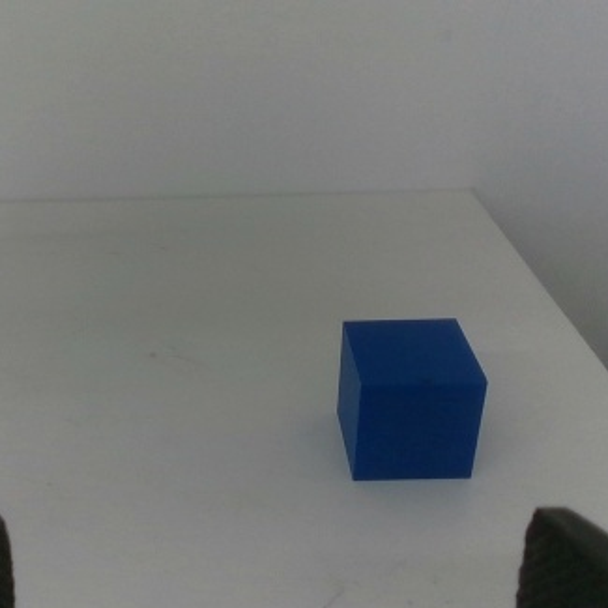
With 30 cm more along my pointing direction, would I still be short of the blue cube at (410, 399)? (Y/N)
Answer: N
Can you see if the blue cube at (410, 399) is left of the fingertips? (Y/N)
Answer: N
